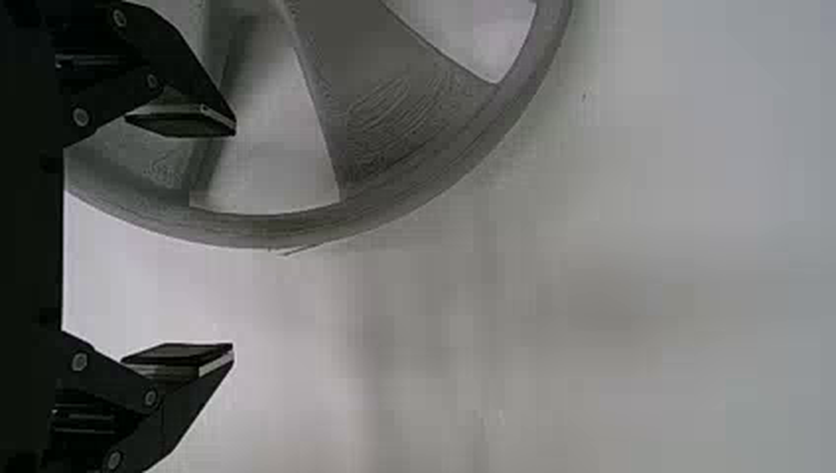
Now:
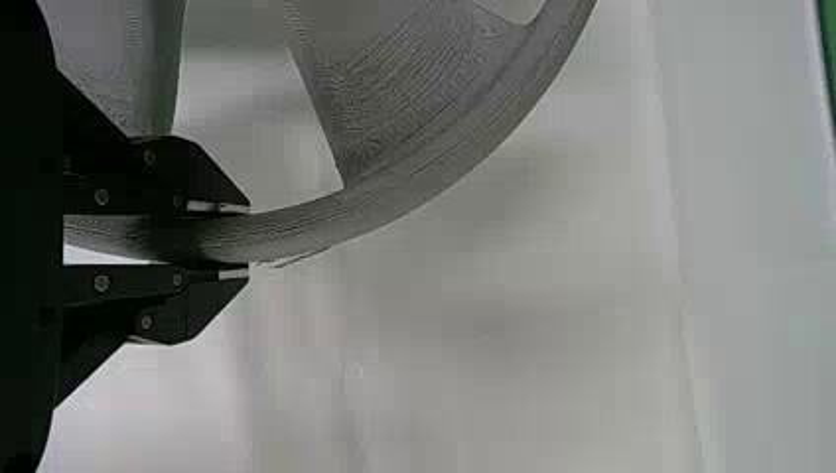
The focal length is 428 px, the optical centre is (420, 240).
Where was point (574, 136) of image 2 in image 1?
[817, 131]
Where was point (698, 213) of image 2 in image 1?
out of view
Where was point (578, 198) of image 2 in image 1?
[813, 217]
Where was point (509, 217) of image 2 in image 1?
[708, 240]
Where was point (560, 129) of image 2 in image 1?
[797, 120]
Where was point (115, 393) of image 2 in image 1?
[242, 410]
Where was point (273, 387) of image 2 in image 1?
[402, 423]
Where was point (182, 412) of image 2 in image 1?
[306, 439]
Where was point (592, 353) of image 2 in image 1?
[811, 428]
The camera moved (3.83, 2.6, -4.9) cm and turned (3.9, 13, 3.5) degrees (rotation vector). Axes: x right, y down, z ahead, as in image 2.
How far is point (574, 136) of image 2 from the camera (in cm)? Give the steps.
Match in image 1: (817, 131)
Lens distortion: small
Corrected for the turn = (817, 131) rotated by (-3.9, -13, -3.5) degrees = (657, 158)
Disparity in x = 657 - 574 = 83 px
Pixels from centre = 657 - 420 = 237 px
Depth = (focal length * move right - pixels from centre * move ahead) / disparity = (428 * 3.83 - 237 * (-4.9)) / 83 = (1639.24 - (-1161.3)) / 83 = 2800.54 / 83 = 33.7 cm
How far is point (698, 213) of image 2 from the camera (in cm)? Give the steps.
Match in image 1: out of view, so can't triangulate
Depth ~ 36.0 cm
